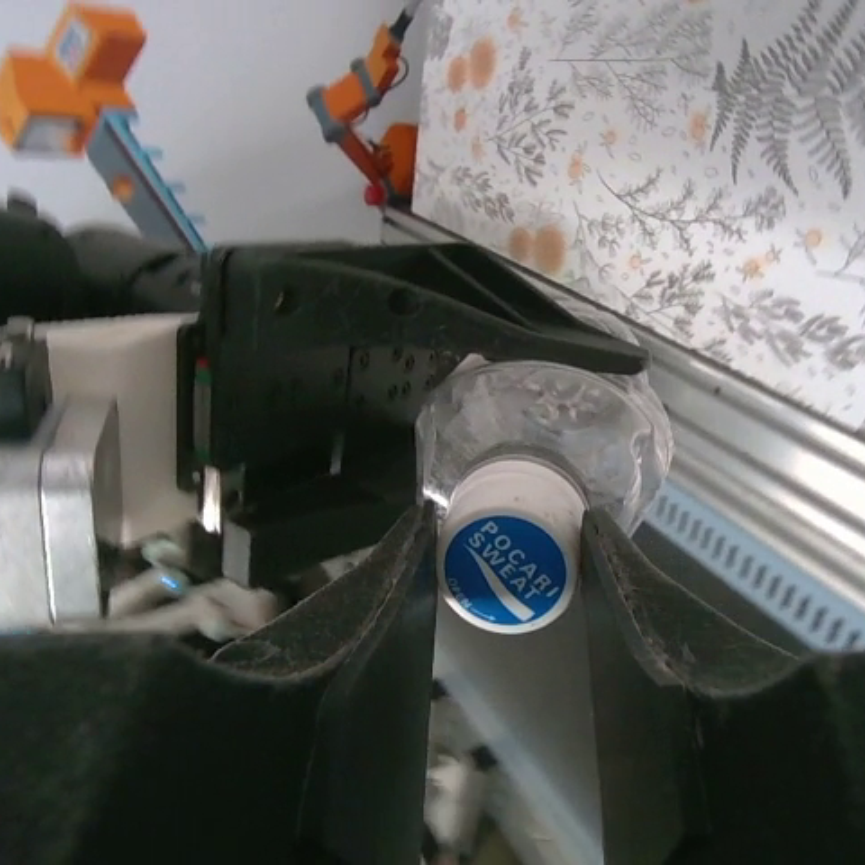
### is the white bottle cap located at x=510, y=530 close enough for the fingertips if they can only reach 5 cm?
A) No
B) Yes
B)

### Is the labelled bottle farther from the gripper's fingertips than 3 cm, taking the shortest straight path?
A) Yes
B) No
A)

